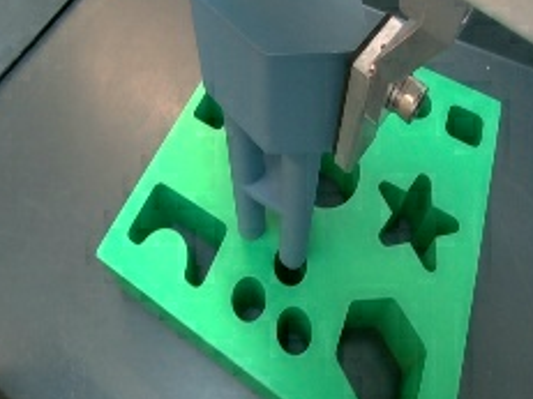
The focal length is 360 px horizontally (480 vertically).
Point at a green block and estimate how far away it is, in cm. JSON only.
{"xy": [368, 349], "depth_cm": 25.7}
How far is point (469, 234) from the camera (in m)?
0.241
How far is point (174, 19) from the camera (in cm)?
41.4
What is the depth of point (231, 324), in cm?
21.9
